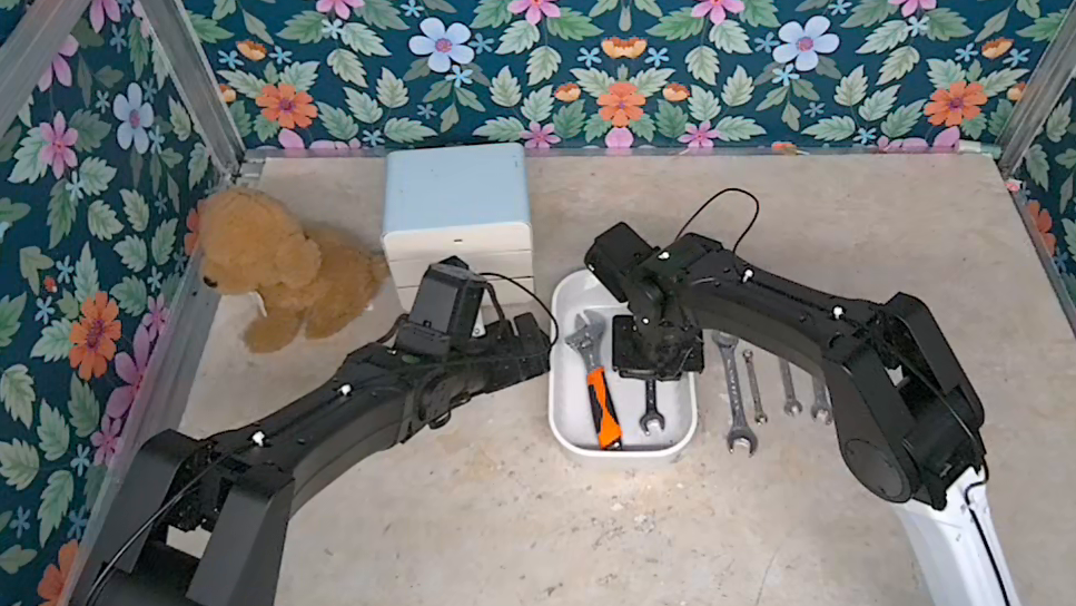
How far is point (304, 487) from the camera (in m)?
0.52
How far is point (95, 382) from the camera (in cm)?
94.5
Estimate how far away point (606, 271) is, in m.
0.85
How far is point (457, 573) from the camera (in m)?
0.85
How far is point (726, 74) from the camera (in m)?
1.16
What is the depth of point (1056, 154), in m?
1.16
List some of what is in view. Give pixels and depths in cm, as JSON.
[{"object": "brown teddy bear", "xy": [302, 277], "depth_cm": 92.1}]
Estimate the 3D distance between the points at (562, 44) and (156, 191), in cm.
58.0
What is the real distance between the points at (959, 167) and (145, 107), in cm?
114.7
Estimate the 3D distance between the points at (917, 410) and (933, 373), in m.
0.03
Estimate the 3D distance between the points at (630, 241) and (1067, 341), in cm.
60.8
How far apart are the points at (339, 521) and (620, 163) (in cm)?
62.7
